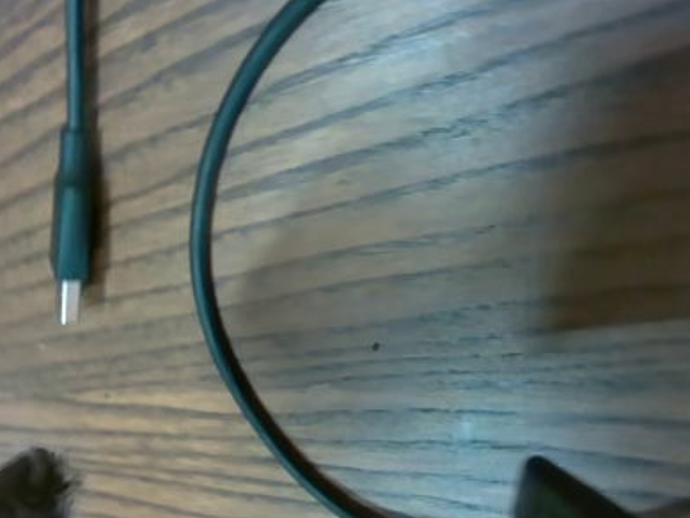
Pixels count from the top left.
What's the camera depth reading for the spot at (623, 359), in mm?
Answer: 115mm
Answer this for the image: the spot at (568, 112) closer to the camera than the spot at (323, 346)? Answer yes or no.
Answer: yes
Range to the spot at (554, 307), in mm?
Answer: 116mm
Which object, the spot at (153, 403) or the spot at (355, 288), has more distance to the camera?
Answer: the spot at (153, 403)
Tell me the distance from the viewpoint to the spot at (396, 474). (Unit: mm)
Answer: 141mm
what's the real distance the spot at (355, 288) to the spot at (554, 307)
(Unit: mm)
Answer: 41mm
